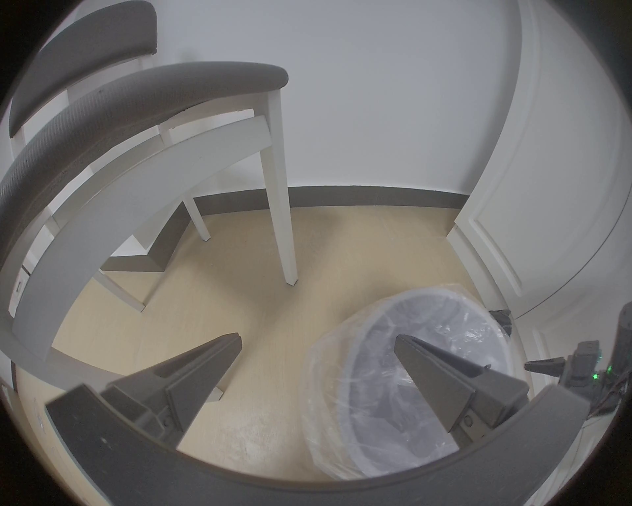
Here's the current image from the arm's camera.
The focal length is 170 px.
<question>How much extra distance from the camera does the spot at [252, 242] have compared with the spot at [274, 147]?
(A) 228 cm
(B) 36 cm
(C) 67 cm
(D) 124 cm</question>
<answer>B</answer>
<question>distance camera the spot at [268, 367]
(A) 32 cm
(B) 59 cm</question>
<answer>A</answer>
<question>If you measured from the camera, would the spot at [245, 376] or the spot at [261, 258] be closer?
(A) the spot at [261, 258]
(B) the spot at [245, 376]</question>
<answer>B</answer>
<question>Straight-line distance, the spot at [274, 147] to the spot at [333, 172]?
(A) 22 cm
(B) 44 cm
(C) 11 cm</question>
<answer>B</answer>
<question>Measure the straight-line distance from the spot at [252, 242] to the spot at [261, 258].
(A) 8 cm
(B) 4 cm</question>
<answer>A</answer>
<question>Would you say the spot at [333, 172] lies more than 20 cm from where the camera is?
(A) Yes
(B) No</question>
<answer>A</answer>
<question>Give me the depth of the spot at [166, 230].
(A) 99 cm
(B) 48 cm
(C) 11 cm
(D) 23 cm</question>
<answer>B</answer>
